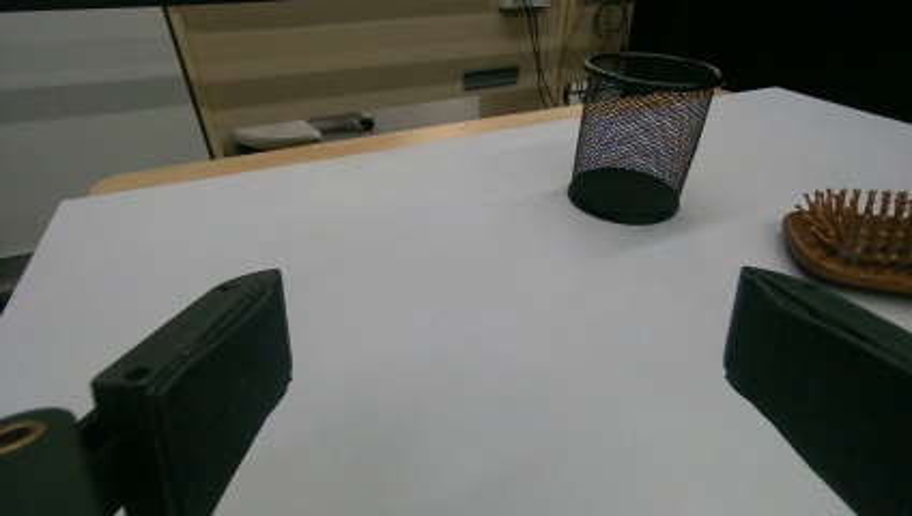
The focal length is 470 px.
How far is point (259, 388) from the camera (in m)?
0.079
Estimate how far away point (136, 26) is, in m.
1.111
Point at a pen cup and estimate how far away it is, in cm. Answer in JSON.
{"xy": [648, 95], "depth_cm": 28.3}
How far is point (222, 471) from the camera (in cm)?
6.9
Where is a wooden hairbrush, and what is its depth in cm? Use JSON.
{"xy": [846, 233], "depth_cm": 27.2}
